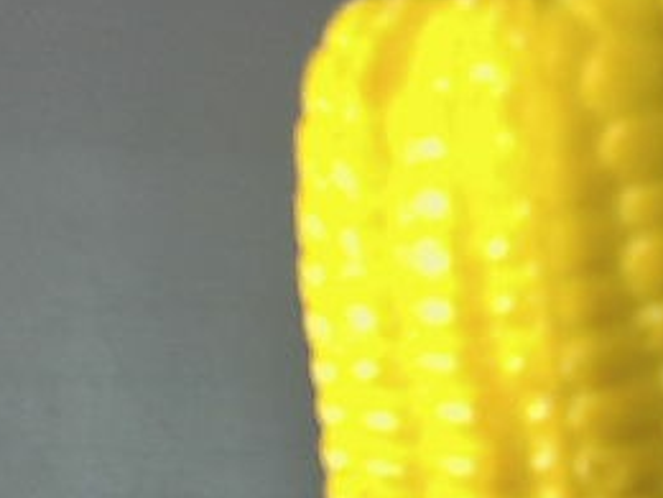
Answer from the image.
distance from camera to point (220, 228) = 29 cm
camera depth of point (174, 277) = 29 cm
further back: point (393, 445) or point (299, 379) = point (299, 379)
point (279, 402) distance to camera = 29 cm
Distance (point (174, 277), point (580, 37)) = 20 cm
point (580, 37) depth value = 9 cm
